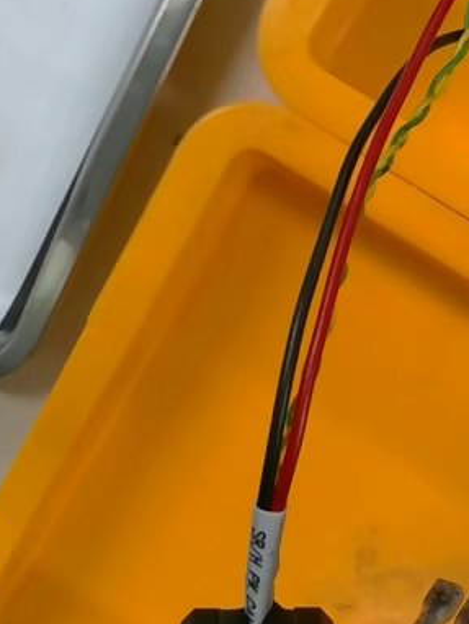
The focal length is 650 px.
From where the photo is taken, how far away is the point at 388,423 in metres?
0.282

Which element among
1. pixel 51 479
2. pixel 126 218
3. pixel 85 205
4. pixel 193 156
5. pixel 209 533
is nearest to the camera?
pixel 193 156

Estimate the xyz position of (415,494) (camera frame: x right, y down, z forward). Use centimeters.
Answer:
(8.2, 8.2, 28.7)

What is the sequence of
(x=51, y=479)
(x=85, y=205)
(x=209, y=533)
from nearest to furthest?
(x=51, y=479) < (x=85, y=205) < (x=209, y=533)

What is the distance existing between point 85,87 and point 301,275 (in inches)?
4.67

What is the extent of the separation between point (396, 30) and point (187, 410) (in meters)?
0.182

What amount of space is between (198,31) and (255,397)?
0.511ft

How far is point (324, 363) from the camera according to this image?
0.920 feet

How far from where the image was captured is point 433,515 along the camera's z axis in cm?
28.8

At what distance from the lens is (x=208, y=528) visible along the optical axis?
30.4 cm

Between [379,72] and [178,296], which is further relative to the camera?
[178,296]

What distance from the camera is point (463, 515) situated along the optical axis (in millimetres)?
286

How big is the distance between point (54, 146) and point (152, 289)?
99 mm

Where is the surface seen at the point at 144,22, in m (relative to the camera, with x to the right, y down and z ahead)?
(-0.036, -0.117, 0.260)

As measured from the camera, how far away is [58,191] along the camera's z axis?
0.916 ft

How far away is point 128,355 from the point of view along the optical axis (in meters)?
0.230

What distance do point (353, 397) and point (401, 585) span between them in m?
0.095

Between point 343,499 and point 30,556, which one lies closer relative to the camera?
point 343,499

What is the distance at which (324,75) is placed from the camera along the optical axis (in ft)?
0.642

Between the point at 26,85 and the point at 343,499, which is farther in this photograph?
the point at 343,499

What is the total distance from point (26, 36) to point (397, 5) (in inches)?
5.91

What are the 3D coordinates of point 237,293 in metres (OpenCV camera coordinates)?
(0.002, -0.008, 0.279)

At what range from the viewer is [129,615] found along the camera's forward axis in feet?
1.048
